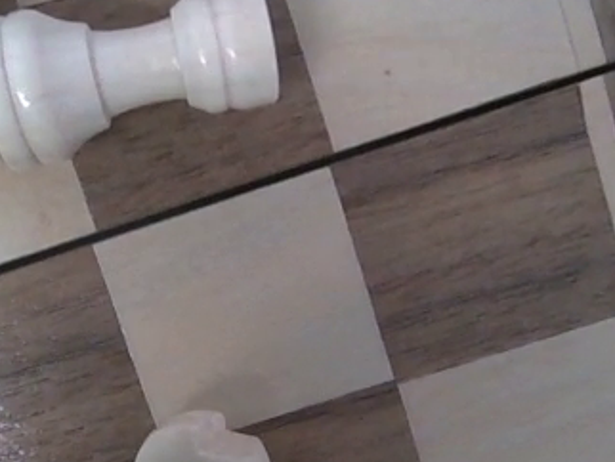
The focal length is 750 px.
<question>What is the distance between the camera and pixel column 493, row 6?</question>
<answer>Around 0.095 m.</answer>
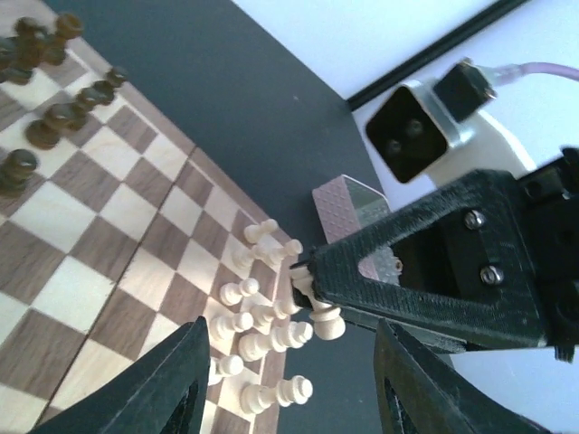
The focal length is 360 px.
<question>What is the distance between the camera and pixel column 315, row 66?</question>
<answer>Around 0.810 m.</answer>
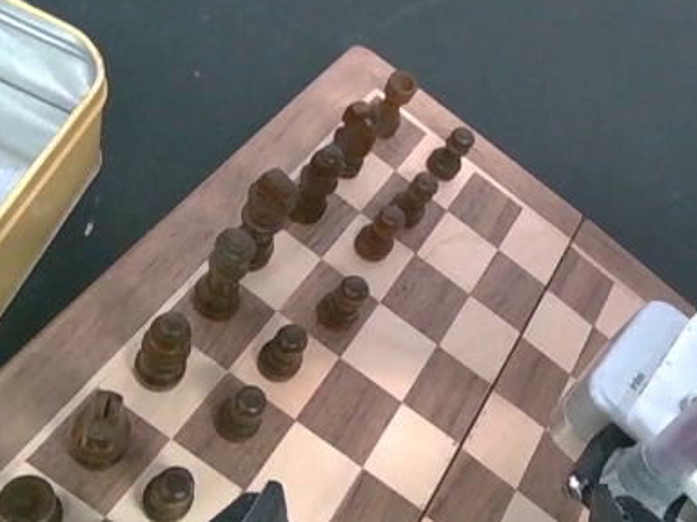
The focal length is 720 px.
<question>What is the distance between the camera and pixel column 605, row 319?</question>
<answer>Around 0.326 m.</answer>
